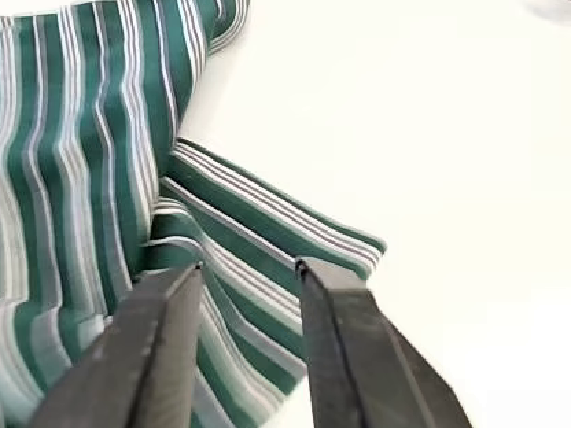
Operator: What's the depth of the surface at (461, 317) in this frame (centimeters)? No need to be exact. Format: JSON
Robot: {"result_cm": 20}
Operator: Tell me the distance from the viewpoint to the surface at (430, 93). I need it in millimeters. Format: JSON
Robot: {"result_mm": 261}
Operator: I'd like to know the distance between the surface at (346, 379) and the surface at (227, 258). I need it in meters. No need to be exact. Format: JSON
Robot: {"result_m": 0.14}
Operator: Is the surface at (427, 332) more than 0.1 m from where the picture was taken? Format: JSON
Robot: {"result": true}
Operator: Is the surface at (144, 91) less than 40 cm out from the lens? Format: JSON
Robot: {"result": true}
